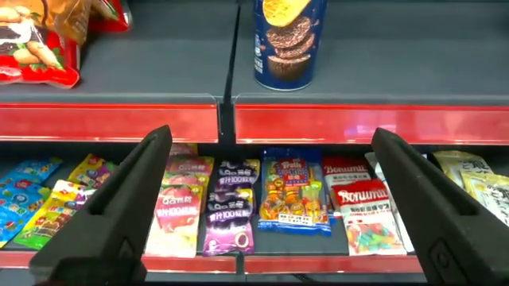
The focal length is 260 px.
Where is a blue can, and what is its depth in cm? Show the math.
Location: (288, 40)
Endpoints: (254, 45), (318, 45)
Span in pixels = 318 - 254 = 64 px
Real span: about 6.0 cm
Depth = focal length * real span / span in pixels = 260 * 6.0 / 64 = 24.4 cm
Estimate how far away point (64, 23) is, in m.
0.31
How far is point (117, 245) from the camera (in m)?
0.07
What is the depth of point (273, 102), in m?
0.26
